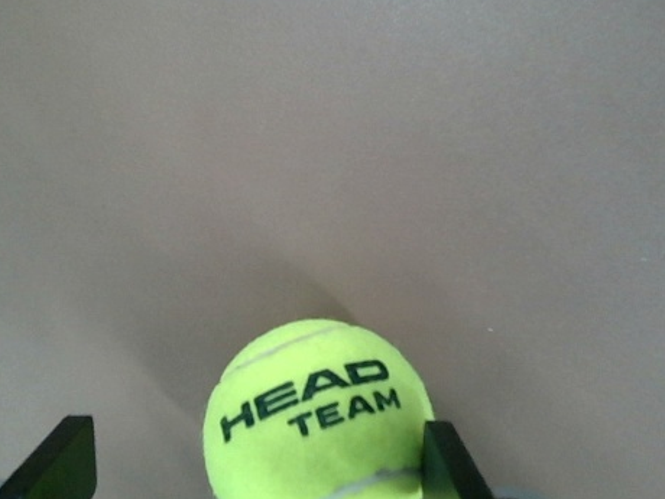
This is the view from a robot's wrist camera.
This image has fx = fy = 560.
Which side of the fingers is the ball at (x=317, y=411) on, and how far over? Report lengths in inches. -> It comes to 0.6 inches right.
